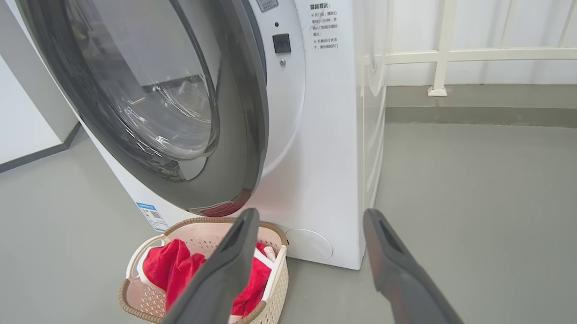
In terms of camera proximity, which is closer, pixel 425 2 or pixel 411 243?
pixel 411 243

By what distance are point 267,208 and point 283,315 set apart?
0.193 meters

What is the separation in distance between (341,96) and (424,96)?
0.782 metres

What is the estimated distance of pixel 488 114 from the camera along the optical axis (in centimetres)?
84.6

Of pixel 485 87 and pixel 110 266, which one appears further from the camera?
pixel 485 87

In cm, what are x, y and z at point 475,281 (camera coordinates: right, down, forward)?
(33.6, 21.6, 43.9)

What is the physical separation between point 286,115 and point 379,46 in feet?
0.796

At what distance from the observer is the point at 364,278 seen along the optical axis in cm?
49.0

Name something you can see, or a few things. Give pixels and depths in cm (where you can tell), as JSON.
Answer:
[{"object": "door", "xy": [243, 115]}, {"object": "white railing", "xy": [496, 53], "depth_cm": 83.2}]

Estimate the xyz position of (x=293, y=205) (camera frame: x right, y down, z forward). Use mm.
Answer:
(10, 76, 453)

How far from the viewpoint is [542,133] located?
2.558 feet

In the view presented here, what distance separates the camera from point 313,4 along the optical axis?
276 millimetres

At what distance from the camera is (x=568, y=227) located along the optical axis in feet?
1.597

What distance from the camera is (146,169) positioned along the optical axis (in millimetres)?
497

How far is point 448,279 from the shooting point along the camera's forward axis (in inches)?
17.89

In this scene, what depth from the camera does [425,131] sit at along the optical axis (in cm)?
91.6

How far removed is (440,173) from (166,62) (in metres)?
0.696

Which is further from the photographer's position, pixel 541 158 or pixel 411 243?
pixel 541 158
